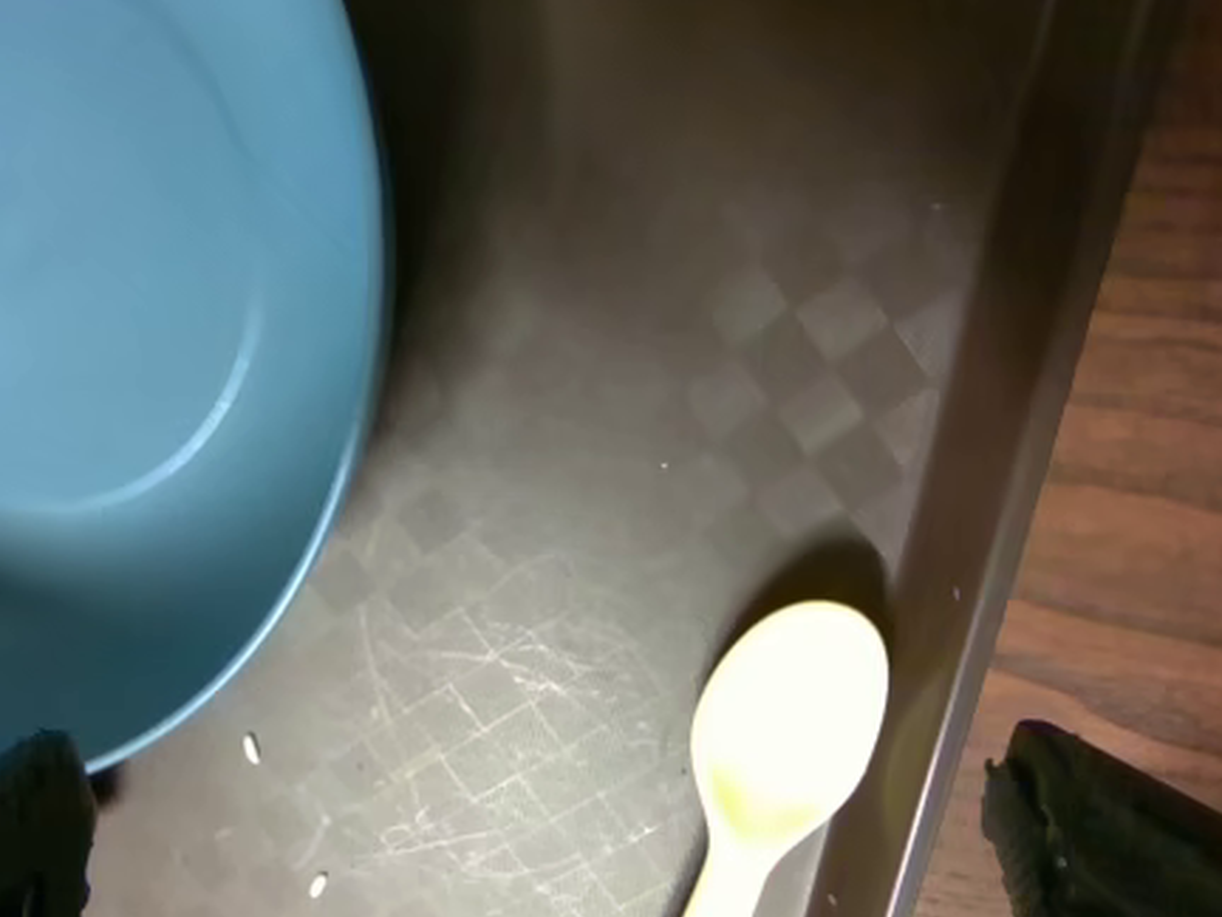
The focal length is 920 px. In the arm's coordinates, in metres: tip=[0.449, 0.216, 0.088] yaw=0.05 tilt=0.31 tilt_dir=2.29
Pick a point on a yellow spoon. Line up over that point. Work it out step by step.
Yellow spoon: at (799, 686)
Spot straight below the gripper: (616, 563)
Gap right in the image ~ 0.035 m
Gap up in the image ~ -0.019 m
Image right, in the arm's axes = (cos(yaw), sin(yaw)) = (cos(0.05), sin(0.05)) = (0.999, 0.050)
Image up, in the arm's axes = (-sin(yaw), cos(yaw)) = (-0.050, 0.999)
Move = gap right * image right + gap up * image up = 0.035 * (0.999, 0.050) + (-0.019) * (-0.050, 0.999) = (0.036, -0.017) m
New position = tip + move = (0.449, 0.216) + (0.036, -0.017) = (0.485, 0.199) m
Distance to move = sqrt(0.036**2 + (-0.017)**2) = 0.040 m
Lined up to begin with (within 0.02 m)? 0.040 >= 0.02, so no
